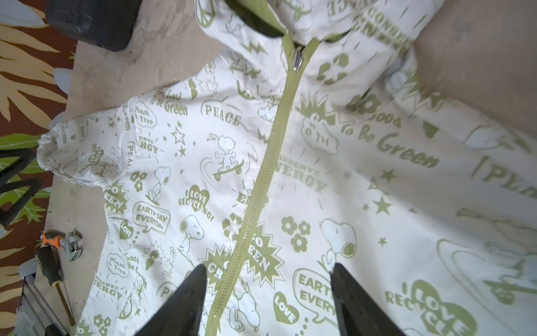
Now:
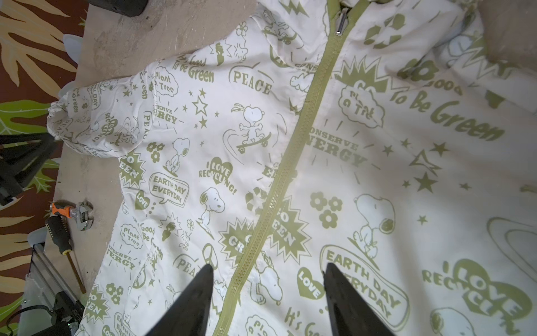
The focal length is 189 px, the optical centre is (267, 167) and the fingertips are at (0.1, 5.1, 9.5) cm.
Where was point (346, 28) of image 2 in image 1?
[301, 64]
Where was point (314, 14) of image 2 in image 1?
[272, 52]
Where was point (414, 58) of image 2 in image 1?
[357, 94]
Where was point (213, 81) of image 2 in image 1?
[187, 114]
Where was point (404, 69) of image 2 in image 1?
[351, 103]
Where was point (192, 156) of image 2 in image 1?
[172, 185]
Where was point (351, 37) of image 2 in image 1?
[306, 72]
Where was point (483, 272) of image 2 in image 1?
[435, 293]
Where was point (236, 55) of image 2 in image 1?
[208, 89]
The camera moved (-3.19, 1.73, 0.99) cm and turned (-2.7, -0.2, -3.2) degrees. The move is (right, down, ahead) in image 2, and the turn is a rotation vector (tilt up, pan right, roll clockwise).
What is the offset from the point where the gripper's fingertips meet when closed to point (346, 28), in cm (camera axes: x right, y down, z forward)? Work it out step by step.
Same point in image 1: (301, 64)
Lens distortion: small
Corrected for the turn = (301, 64) rotated by (2.7, 0.2, 3.2) degrees = (309, 54)
Parallax in x = 309 - 346 = -37 px
Pixels from centre = 309 - 267 = 42 px
Depth = (focal length × move right - pixels from centre × move ahead) / parallax = (189 × (-3.19) - 42 × 0.99) / (-37) = (-602.91 - 41.58) / (-37) = -644.49 / (-37) = 17.4 cm
Right of the camera ≈ 7.3 cm
Down from the camera ≈ -12.0 cm
Offset = (right, down, depth) - fingertips = (7.3, -12.0, 17.4) - (0.1, 5.1, 9.5) = (7.2, -17.1, 7.9) cm
Would closing now pinch that exact spot? no
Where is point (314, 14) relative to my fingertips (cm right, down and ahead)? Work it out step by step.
Same point in image 1: (272, 52)
Lens distortion: small
Corrected for the turn = (272, 52) rotated by (2.7, 0.2, 3.2) degrees = (280, 40)
Parallax in x = 280 - 314 = -34 px
Pixels from centre = 280 - 267 = 13 px
Depth = (focal length × move right - pixels from centre × move ahead) / parallax = (189 × (-3.19) - 13 × 0.99) / (-34) = (-602.91 - 12.87) / (-34) = -615.78 / (-34) = 18.1 cm
Right of the camera ≈ 4.5 cm
Down from the camera ≈ -13.7 cm
Offset = (right, down, depth) - fingertips = (4.5, -13.7, 18.1) - (0.1, 5.1, 9.5) = (4.4, -18.8, 8.6) cm
Would closing now pinch that exact spot? no
